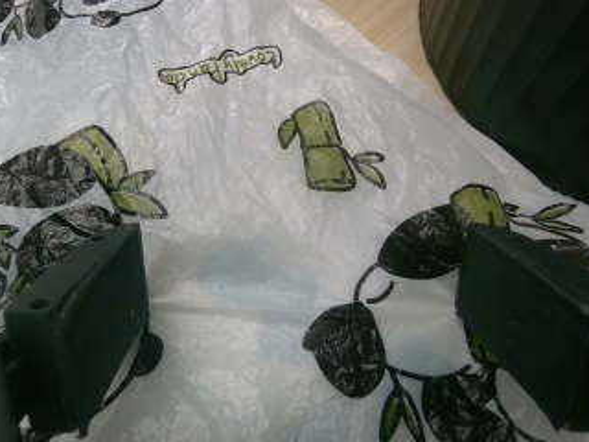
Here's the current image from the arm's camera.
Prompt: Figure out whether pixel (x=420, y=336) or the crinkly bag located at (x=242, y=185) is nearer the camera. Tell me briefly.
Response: It's pixel (x=420, y=336).

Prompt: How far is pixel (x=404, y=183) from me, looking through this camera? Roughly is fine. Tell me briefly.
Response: It's about 0.14 m away.

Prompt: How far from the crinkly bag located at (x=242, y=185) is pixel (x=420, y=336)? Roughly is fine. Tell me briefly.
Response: I'd say 0.07 m.

